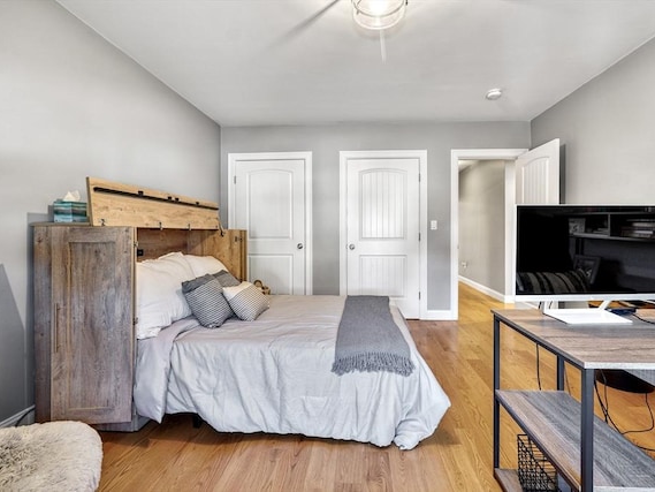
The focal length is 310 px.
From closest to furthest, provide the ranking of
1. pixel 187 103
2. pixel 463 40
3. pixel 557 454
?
pixel 557 454 → pixel 463 40 → pixel 187 103

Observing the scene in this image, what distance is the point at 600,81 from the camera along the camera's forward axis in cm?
256

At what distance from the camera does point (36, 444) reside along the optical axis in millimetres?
1145

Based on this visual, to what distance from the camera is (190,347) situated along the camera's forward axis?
68.3 inches

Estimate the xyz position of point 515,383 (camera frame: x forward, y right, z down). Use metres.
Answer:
(2.21, 1.38, 1.00)

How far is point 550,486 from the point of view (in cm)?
122

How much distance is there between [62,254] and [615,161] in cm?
389

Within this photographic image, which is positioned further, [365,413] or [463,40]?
[463,40]

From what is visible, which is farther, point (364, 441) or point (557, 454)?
point (364, 441)

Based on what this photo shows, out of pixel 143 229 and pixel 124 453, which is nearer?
pixel 124 453

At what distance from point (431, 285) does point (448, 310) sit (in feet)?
1.25

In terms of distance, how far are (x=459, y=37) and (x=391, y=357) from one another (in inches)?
85.9

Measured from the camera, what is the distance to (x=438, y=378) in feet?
7.67

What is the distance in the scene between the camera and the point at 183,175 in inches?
128

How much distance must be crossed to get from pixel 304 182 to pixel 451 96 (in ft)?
6.22

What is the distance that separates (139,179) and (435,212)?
3.09 m

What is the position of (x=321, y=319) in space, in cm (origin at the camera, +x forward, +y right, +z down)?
(210, -3, 50)

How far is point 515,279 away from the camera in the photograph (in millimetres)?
1312

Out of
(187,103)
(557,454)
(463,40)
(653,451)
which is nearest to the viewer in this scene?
(557,454)

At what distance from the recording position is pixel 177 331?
6.05ft

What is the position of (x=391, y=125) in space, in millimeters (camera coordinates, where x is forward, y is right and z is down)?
(3808, 805, -1489)

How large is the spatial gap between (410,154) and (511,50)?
1.61 m

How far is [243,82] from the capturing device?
2.85 meters
